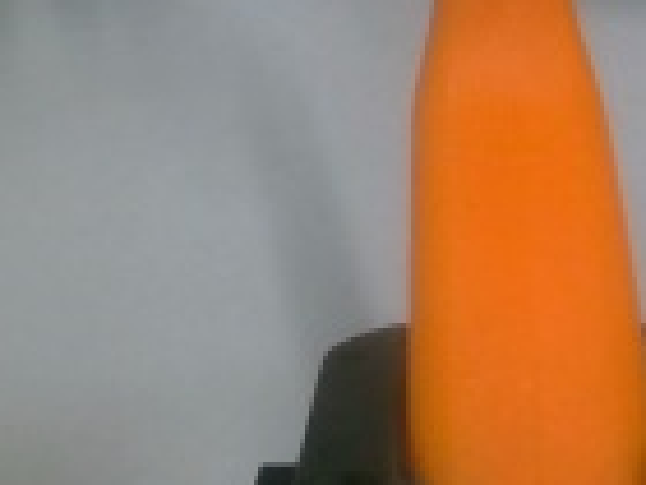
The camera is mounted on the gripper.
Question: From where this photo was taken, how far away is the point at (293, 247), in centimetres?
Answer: 23.1 cm

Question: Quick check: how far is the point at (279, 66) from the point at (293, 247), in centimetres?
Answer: 6.7 cm

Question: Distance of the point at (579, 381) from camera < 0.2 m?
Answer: yes

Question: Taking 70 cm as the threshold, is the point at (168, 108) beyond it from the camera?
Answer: no

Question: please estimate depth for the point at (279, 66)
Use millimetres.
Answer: 277 mm

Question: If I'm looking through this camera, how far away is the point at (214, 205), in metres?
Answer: 0.244 m

